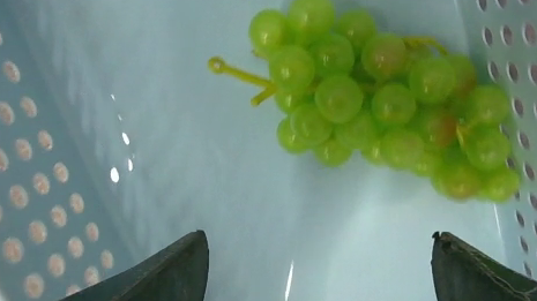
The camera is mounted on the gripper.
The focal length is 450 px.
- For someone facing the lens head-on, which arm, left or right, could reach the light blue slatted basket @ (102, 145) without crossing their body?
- right
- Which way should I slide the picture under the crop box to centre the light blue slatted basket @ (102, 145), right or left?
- right
